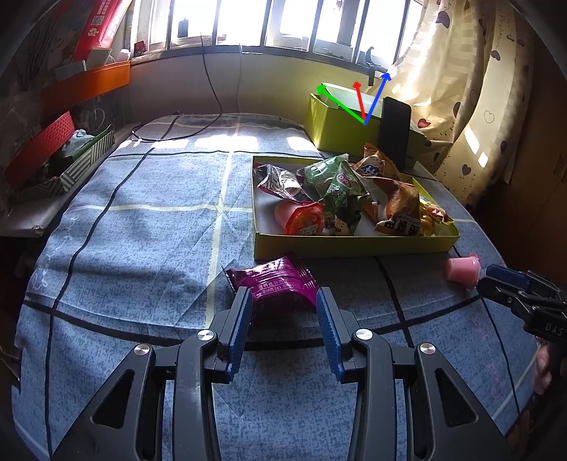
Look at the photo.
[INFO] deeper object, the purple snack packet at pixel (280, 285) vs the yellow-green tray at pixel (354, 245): the yellow-green tray
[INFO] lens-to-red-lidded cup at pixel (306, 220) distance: 7.8 inches
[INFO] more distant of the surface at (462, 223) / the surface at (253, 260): the surface at (462, 223)
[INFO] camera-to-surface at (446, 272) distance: 8.4 inches
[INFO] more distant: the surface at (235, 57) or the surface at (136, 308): the surface at (235, 57)
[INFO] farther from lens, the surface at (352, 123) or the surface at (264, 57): the surface at (264, 57)
